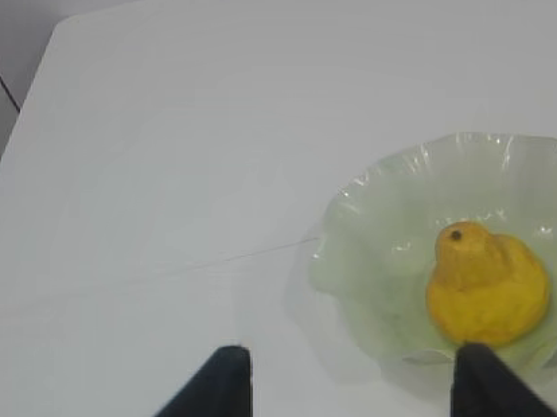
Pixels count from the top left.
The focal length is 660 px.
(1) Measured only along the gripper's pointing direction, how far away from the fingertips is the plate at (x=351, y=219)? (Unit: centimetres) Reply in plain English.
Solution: 34 cm more.
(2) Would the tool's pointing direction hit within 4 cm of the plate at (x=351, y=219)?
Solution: no
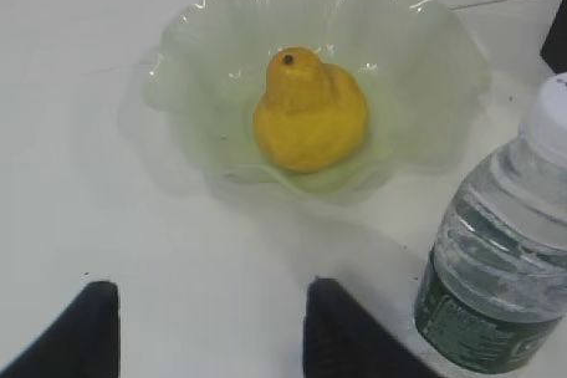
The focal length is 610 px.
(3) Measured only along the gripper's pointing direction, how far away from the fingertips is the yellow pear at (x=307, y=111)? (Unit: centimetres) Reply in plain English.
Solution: 25 cm more.
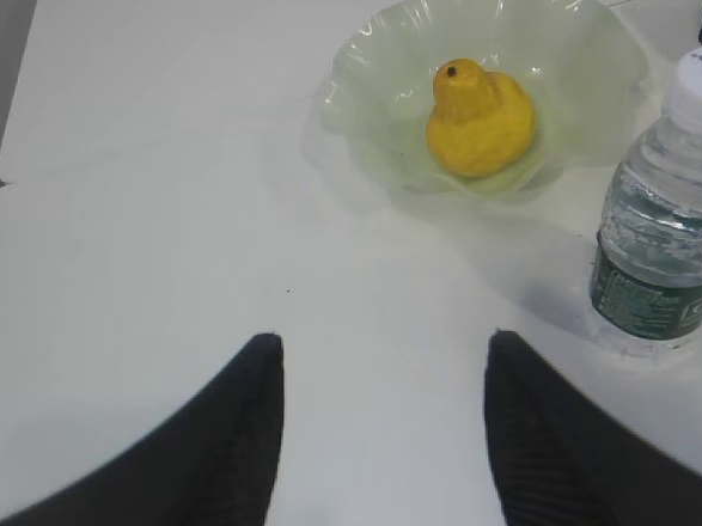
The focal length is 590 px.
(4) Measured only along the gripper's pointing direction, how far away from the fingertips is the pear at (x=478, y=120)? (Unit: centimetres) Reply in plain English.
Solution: 27 cm more.
